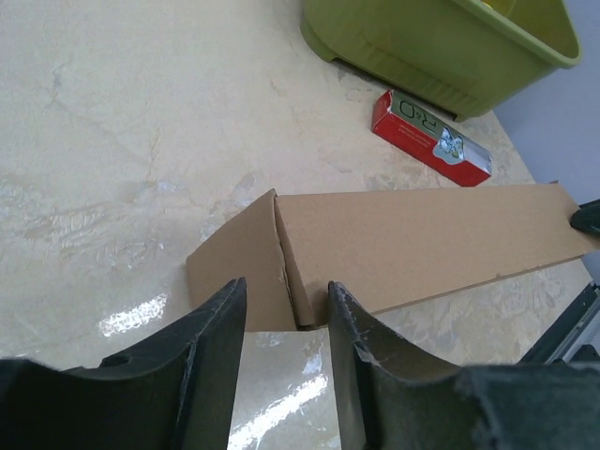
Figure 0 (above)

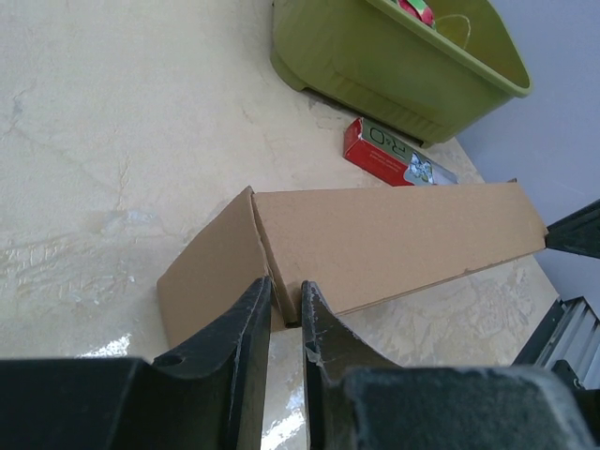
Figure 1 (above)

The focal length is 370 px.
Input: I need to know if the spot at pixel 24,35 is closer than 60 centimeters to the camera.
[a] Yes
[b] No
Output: [a]
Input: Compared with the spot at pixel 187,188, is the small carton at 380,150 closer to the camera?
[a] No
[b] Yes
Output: [a]
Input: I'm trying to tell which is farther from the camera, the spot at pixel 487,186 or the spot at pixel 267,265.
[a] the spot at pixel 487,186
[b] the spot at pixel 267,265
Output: [a]
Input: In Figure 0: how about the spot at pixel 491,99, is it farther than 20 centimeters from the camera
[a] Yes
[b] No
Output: [a]
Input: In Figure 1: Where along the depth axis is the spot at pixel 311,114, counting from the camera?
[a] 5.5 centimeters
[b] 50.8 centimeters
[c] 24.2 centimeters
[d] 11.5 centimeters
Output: [b]
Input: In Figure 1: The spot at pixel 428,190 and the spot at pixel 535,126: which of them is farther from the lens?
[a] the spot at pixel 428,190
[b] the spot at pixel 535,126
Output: [b]
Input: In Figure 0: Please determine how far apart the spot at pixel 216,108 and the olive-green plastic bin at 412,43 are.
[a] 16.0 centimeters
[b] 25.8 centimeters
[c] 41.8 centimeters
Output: [b]
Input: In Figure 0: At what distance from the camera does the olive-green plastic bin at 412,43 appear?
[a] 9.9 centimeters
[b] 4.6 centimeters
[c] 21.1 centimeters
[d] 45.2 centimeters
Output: [d]
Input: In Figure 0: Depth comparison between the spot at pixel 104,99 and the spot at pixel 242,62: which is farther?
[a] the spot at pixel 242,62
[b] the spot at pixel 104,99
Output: [a]
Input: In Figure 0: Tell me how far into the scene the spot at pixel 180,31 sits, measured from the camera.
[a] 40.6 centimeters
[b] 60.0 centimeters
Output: [a]
